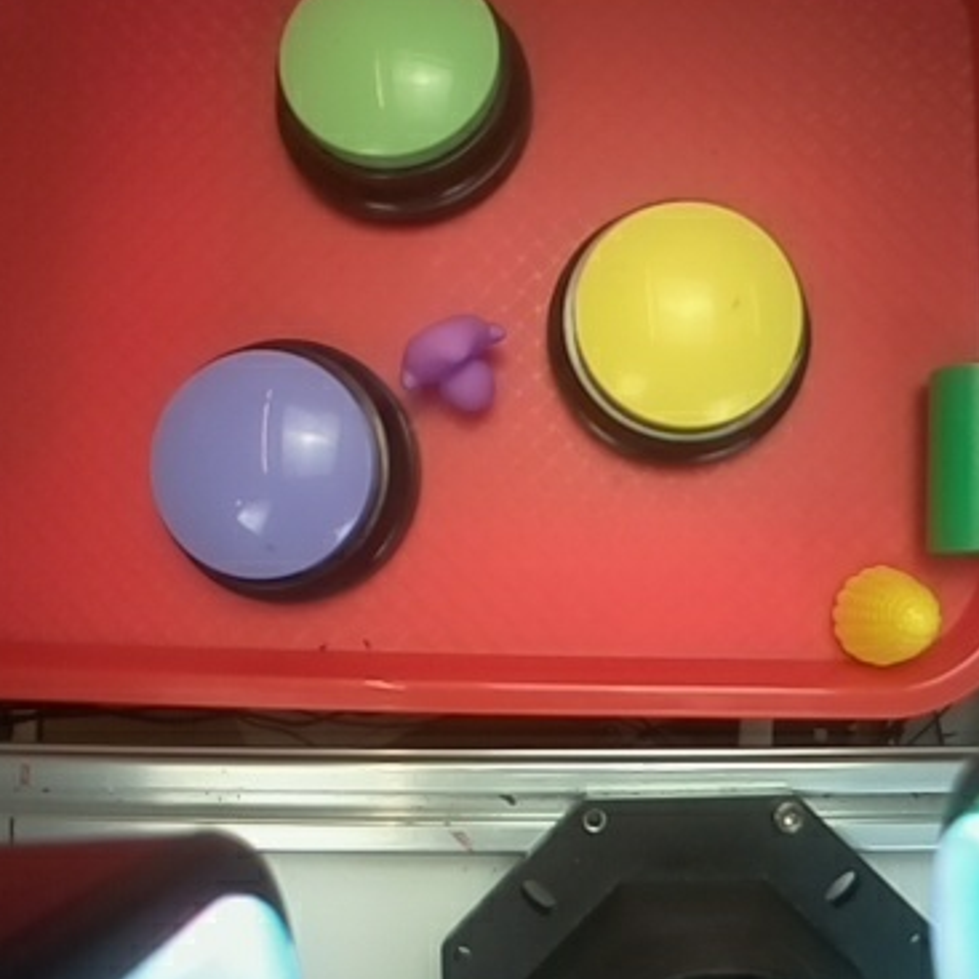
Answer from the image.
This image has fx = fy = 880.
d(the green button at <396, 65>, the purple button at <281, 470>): 13 cm
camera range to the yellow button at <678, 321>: 27 cm
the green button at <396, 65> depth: 27 cm
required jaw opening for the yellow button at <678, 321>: 7 cm
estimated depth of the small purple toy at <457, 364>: 27 cm
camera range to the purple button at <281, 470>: 26 cm
